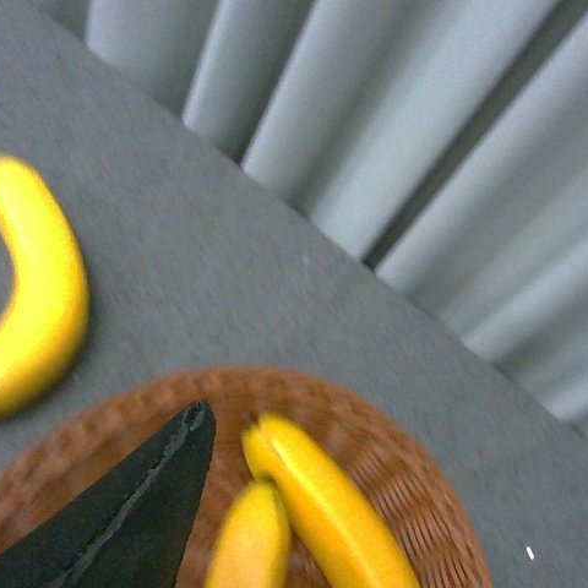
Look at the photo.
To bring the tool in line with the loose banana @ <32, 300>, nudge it left.
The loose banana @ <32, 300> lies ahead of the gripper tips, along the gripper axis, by 6 inches.
